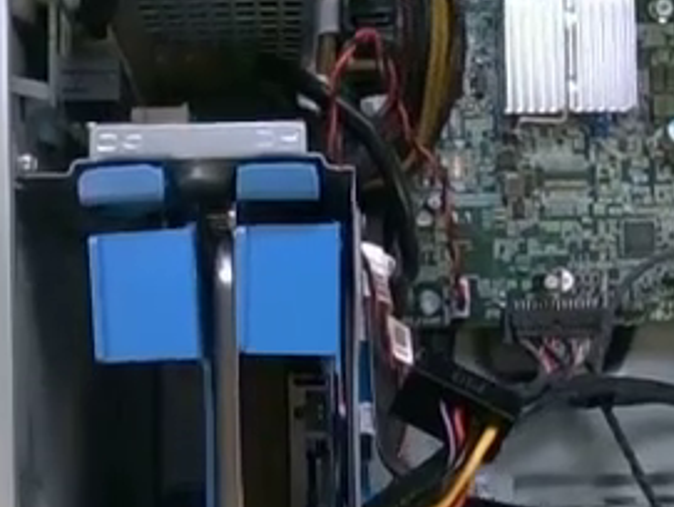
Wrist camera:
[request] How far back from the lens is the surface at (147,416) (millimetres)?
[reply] Looks like 335 millimetres.
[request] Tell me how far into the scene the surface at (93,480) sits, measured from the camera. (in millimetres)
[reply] I'd say 265 millimetres.
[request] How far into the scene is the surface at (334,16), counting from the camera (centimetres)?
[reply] About 35 centimetres.
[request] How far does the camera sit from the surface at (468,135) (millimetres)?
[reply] 348 millimetres, roughly.
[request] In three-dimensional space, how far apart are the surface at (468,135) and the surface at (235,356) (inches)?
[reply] My estimate is 7 inches.
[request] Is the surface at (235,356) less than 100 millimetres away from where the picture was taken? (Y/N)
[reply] N
